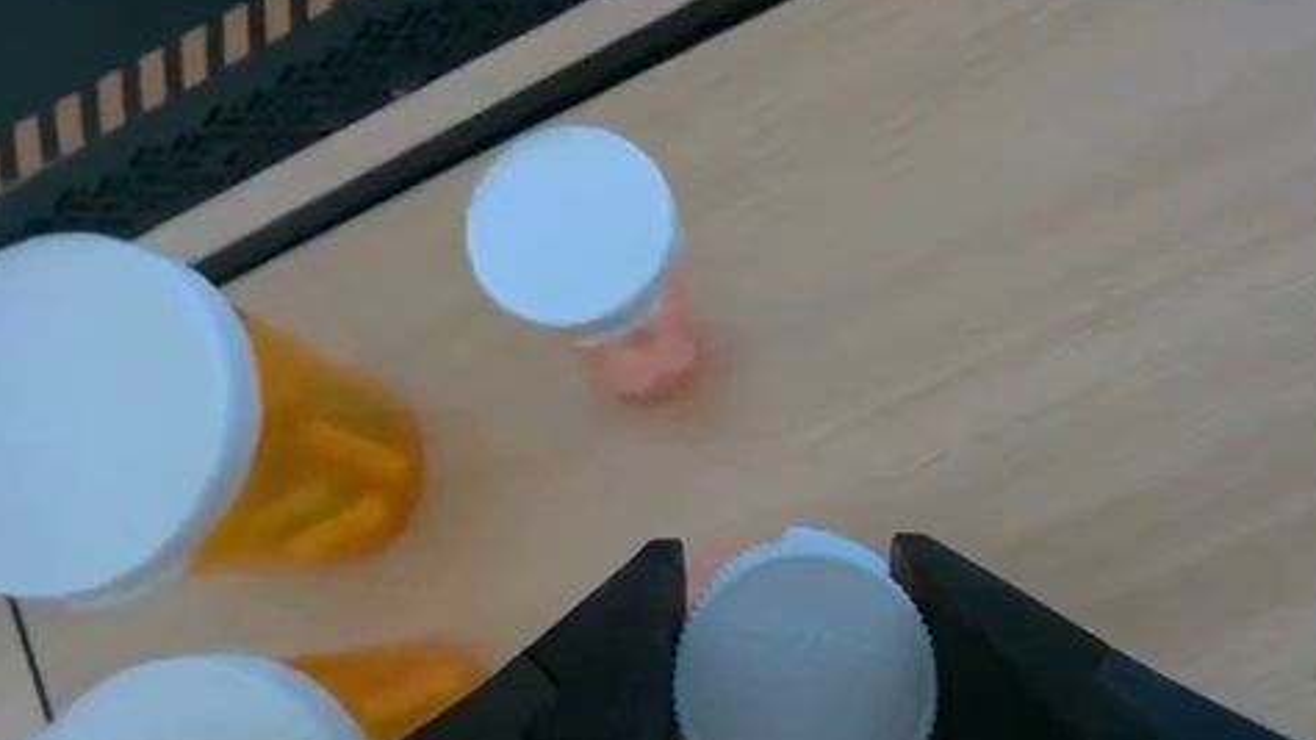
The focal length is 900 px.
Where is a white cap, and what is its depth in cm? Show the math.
Location: (73, 386)
Edge pixels: (11, 595), (127, 246)
Size in pixels = sqrt((127 - 11)**2 + (595 - 246)**2) = 368 px
True size ~ 4.2 cm
Distance from the camera = focal length * true size / size in pixels = 900 * 4.2 / 368 = 10.3 cm
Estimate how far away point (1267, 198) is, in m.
0.162
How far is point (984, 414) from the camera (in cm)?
16.2
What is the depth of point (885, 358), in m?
0.165
